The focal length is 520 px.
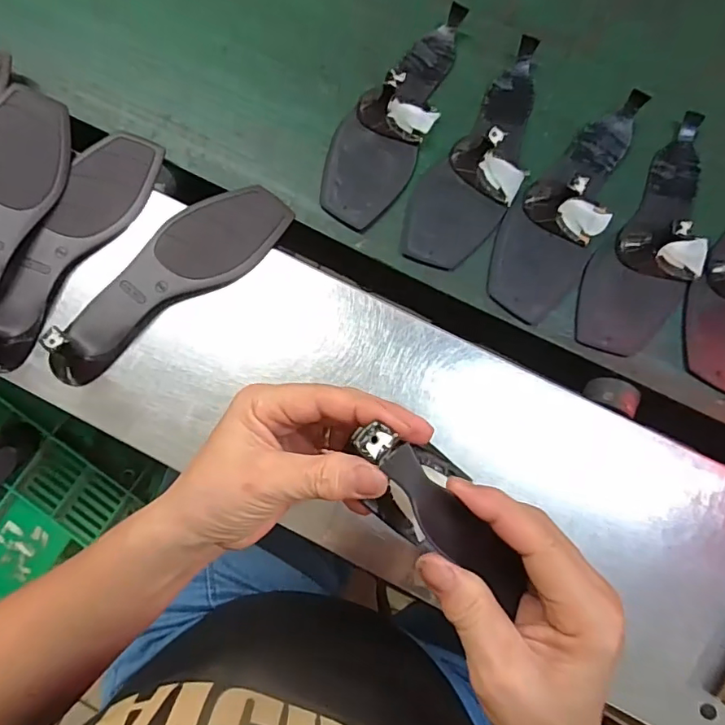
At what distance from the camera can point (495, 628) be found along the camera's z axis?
0.226m

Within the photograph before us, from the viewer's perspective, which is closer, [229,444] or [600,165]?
[229,444]

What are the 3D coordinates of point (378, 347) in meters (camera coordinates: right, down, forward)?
(0.013, -0.012, 0.419)

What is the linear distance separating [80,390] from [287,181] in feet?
0.823

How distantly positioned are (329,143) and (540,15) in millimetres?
257

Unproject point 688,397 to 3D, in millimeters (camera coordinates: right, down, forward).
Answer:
(268, 29, 430)

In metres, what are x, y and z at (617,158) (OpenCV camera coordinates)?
(0.228, -0.183, 0.470)

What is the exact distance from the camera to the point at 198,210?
44.0 cm

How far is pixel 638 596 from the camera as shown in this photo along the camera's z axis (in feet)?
1.287

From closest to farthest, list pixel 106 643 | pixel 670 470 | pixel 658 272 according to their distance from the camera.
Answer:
pixel 106 643 < pixel 670 470 < pixel 658 272

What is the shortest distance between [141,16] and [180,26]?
42 millimetres

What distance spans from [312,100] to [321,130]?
3.5 cm

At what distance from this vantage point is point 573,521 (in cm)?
39.8

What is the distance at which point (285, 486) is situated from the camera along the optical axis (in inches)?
9.45

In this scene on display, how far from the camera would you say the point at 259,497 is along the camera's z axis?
0.797 ft

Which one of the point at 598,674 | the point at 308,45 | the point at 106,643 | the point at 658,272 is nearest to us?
the point at 598,674

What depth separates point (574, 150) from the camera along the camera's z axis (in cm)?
47.8

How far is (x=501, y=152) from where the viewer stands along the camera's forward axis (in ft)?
1.543

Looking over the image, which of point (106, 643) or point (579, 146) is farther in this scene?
point (579, 146)

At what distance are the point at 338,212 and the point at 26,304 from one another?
27.0 cm

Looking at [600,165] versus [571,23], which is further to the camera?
[571,23]

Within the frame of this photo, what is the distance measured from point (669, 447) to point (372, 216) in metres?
0.306

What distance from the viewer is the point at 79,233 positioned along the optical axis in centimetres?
43.2
